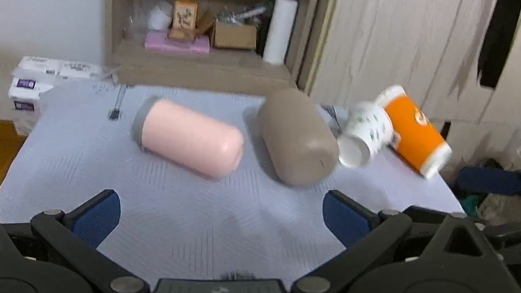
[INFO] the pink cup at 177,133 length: 119 millimeters
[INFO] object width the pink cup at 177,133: 58 millimeters
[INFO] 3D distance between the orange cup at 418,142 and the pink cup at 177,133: 333 millimeters
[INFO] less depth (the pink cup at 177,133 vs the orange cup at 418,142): the pink cup
